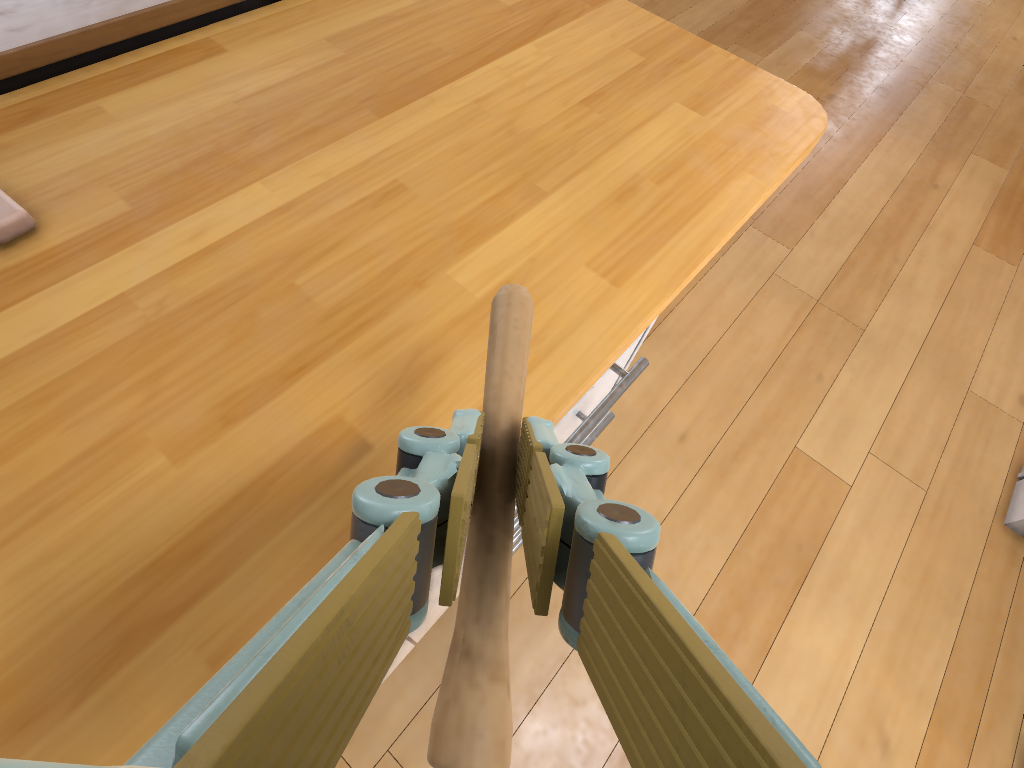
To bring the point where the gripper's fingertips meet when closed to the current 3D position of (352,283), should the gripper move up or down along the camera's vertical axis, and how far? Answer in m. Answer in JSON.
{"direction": "up", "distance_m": 0.122}

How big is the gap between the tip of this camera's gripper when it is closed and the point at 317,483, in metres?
0.208

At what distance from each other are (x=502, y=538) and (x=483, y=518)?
1.1cm

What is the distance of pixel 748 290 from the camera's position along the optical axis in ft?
5.756

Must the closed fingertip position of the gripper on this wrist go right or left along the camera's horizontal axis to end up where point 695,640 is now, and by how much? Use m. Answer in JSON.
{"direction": "right", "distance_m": 0.035}

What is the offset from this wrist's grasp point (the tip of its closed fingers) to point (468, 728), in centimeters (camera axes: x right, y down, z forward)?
(-0.9, 7.7, -3.8)

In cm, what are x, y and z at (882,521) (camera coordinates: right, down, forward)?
(101.8, 37.8, 137.4)

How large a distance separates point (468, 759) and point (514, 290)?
19.4cm

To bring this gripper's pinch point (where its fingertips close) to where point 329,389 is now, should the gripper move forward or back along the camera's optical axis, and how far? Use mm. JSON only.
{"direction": "forward", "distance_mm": 193}

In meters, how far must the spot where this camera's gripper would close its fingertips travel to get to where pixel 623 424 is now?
1.285

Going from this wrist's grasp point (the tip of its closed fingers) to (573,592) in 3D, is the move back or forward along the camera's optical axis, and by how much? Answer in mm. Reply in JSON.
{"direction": "back", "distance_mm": 74}

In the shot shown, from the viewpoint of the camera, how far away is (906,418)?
1.554m

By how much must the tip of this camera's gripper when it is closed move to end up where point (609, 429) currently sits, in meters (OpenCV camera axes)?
(0.283, 0.097, 1.227)

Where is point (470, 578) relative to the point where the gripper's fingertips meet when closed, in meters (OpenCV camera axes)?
(-0.011, 0.040, -0.010)

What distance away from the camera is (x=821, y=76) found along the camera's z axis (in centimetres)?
256.0

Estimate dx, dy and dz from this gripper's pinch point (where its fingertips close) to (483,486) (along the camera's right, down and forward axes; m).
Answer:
(-0.007, 0.010, 0.009)

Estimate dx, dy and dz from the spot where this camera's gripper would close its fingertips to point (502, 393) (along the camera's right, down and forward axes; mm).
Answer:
(1, -28, 30)

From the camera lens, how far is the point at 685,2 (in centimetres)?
281.1

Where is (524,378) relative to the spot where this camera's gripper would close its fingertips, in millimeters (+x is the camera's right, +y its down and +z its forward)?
(11, -35, 41)
